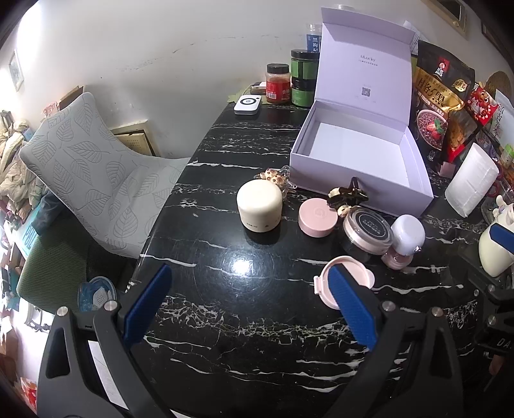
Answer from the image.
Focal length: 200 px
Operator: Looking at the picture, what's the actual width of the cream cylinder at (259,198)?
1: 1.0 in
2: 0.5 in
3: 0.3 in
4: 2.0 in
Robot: 4
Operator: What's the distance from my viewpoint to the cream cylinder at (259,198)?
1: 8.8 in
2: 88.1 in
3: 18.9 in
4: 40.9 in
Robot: 1
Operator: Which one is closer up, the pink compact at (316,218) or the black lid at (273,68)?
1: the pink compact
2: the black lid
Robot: 1
